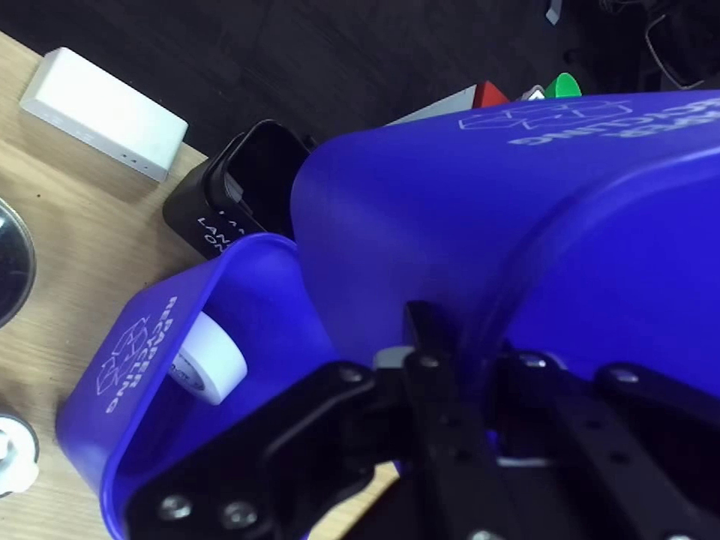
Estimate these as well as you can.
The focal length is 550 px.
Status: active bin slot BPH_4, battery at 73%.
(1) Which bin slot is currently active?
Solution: BPH_4
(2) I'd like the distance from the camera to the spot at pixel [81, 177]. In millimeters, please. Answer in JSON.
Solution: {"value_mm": 695}
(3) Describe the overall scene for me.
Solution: A black gripper is at a blue bin held or positioned close to the camera, above a light wooden surface. Another blue bin, a black bin with white lettering and a white box are nearby, along with parts of round items at the left edge. The background beyond the surface is dark.
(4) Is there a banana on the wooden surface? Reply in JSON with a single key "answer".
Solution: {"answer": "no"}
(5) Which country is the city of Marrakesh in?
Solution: Marrakesh is in Morocco.
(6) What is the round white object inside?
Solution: The round white object is inside a blue paper recycling bin.
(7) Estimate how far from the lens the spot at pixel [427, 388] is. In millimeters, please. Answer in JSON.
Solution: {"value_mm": 113}
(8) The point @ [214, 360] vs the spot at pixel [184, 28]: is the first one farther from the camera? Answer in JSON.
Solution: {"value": false}
